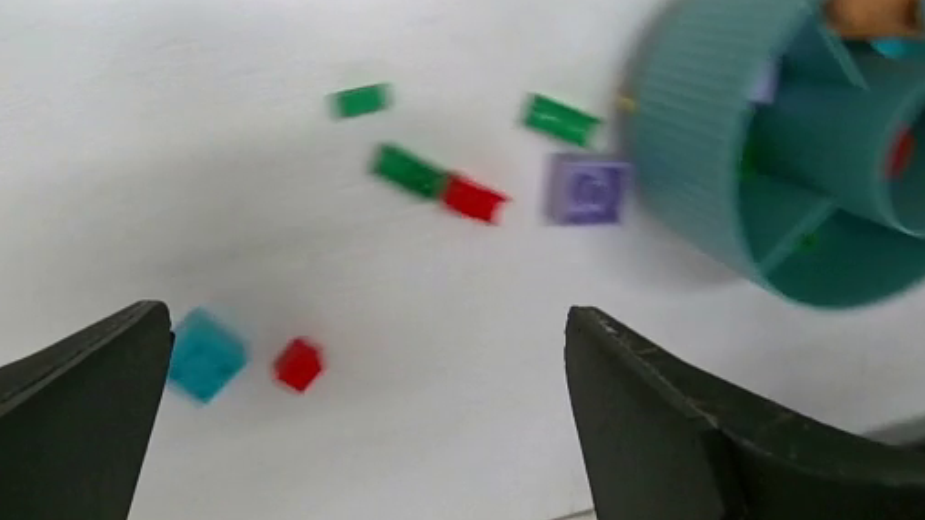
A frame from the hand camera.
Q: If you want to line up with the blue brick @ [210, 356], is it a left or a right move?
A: Left
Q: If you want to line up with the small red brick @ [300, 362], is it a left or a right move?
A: Left
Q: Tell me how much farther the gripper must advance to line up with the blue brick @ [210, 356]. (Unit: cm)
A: 8.4cm
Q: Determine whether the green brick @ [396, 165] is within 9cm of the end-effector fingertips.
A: No
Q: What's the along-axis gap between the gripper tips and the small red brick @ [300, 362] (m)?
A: 0.091m
